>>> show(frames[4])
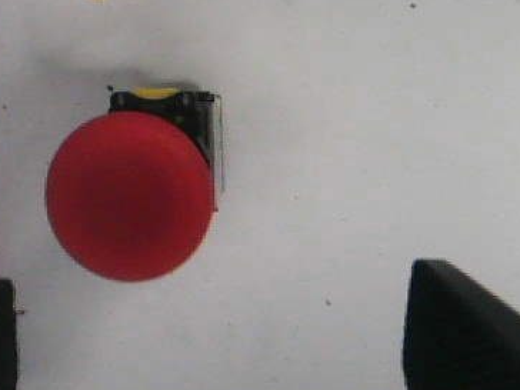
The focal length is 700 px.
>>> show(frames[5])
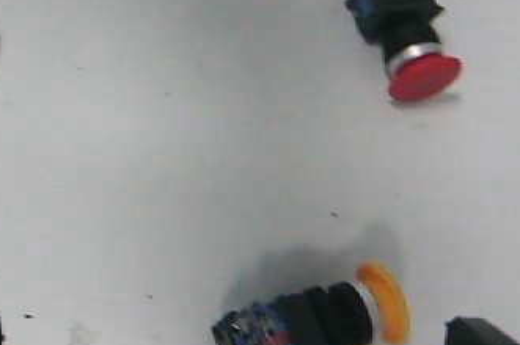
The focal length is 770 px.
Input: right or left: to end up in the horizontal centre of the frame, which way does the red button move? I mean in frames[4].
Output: right
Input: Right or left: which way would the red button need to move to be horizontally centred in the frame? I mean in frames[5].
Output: left
